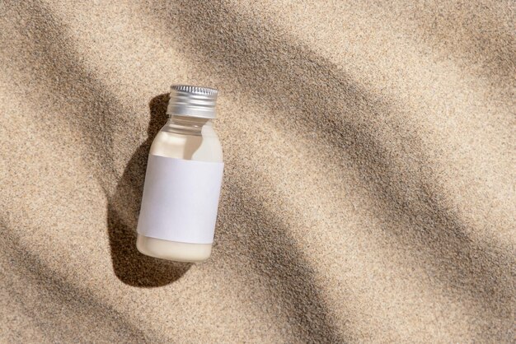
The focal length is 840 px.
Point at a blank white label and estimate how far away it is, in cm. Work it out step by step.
Pixel: (180, 200)
Endpoints: (168, 239), (192, 160)
Apparent size = √((192 - 168)² + (239 - 160)²) = 83 px
Physical size ≈ 4.9 cm
Distance from the camera = focal length × physical size / apparent size = 840 × 4.9 / 83 = 49.6 cm
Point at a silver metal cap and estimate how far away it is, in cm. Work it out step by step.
Pixel: (192, 101)
Endpoints: (170, 99), (214, 103)
Apparent size = √((214 - 170)² + (103 - 99)²) = 44 px
Physical size ≈ 2.6 cm
Distance from the camera = focal length × physical size / apparent size = 840 × 2.6 / 44 = 49.6 cm
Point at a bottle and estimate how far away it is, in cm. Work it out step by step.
Pixel: (182, 180)
Endpoints: (172, 259), (195, 86)
Apparent size = √((195 - 172)² + (259 - 86)²) = 175 px
Physical size ≈ 10.4 cm
Distance from the camera = focal length × physical size / apparent size = 840 × 10.4 / 175 = 49.9 cm
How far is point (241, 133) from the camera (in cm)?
53.3
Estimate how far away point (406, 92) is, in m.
0.53
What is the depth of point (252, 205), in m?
0.54
